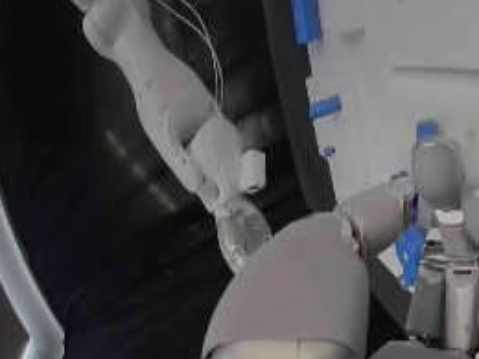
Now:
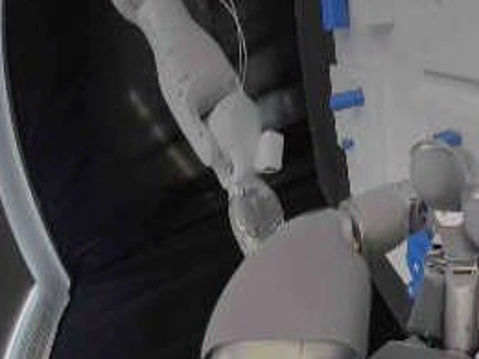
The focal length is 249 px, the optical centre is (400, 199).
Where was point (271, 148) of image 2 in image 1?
[254, 166]
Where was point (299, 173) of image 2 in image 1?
[283, 192]
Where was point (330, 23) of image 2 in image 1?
[303, 36]
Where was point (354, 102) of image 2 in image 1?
[332, 109]
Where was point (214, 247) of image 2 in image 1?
[201, 281]
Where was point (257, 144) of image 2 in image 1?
[240, 164]
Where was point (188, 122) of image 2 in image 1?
[170, 151]
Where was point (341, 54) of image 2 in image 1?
[316, 65]
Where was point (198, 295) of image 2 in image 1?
[193, 327]
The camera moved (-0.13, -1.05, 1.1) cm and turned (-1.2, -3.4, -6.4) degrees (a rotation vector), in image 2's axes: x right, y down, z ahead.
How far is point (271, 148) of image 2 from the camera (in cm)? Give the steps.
Same point in image 1: (254, 166)
Lens distortion: too large to triangulate
Depth: about 34.7 cm
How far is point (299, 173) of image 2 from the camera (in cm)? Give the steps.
Same point in image 1: (283, 192)
Lens distortion: too large to triangulate
Depth: about 140.5 cm
